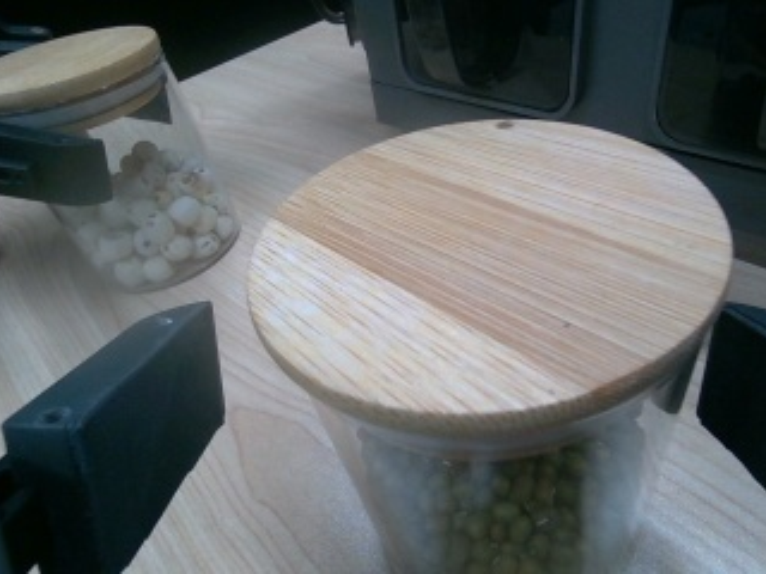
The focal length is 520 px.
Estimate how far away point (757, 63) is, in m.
0.176
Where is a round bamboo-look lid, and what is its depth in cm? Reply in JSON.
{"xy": [58, 72], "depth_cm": 22.7}
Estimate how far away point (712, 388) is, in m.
0.094
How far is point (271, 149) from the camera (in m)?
0.366
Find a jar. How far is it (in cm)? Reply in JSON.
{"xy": [489, 276], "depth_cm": 10.5}
